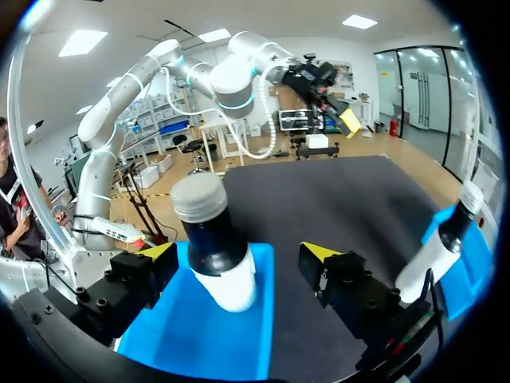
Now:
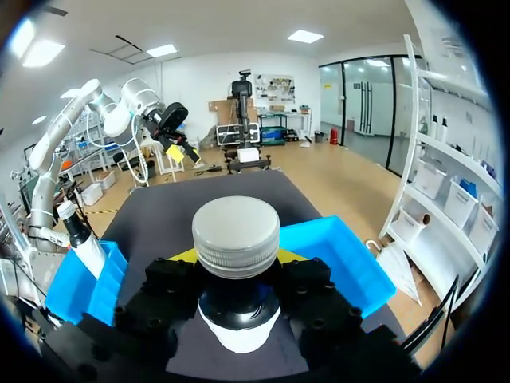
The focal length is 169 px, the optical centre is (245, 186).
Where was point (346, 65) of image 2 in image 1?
[400, 53]
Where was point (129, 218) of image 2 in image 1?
[241, 204]
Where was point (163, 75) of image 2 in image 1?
[217, 60]
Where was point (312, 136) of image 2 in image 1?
[373, 125]
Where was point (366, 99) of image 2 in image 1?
[423, 90]
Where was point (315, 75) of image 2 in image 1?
[372, 62]
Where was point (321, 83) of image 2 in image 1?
[378, 71]
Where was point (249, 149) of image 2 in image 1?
[317, 135]
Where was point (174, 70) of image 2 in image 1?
[228, 55]
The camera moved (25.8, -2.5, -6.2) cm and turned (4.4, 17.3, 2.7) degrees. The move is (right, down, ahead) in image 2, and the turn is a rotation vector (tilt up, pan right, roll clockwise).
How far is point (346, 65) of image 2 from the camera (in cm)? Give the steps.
In image 1: (400, 53)
Lens distortion: too large to triangulate
Estimated depth ≈ 279.2 cm
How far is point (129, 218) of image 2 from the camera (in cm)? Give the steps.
In image 1: (241, 204)
Lens distortion: too large to triangulate
Estimated depth ≈ 46.7 cm
